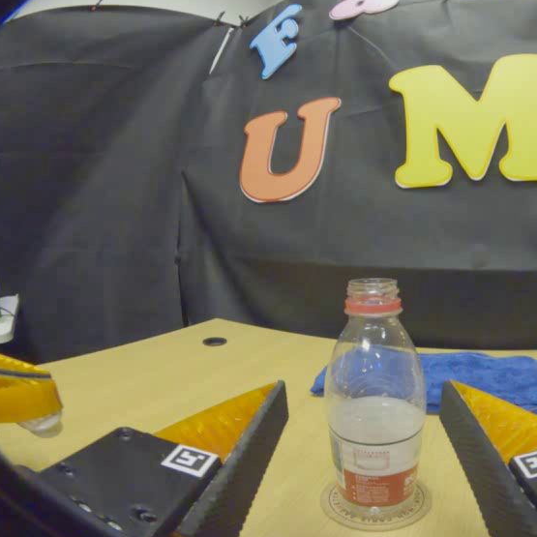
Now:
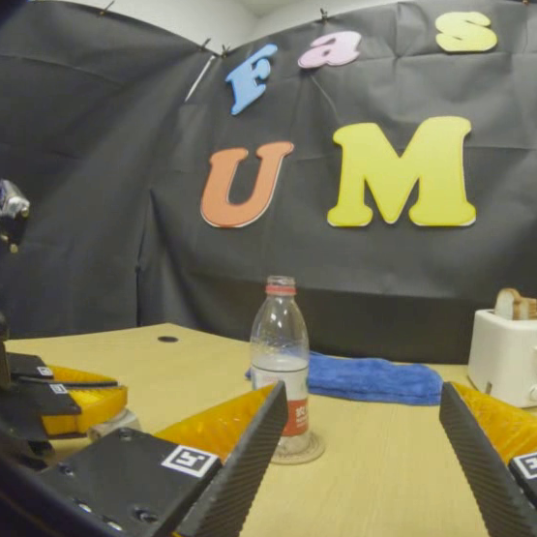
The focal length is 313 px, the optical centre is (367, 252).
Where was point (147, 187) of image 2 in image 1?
[178, 169]
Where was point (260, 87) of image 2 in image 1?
[290, 47]
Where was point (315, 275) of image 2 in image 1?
[388, 250]
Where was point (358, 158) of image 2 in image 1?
[424, 105]
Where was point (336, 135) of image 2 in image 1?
[392, 82]
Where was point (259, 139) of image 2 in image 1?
[299, 99]
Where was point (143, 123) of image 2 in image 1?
[165, 103]
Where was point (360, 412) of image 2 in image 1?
hidden
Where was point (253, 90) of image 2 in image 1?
[283, 51]
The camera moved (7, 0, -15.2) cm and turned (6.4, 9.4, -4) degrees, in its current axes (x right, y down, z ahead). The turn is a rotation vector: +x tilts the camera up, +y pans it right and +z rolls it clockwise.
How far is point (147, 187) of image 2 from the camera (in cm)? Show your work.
Match in image 1: (178, 169)
Lens distortion: too large to triangulate
Estimated depth ≈ 116.8 cm
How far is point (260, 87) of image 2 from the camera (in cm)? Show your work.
Match in image 1: (290, 47)
Lens distortion: too large to triangulate
Estimated depth ≈ 107.6 cm
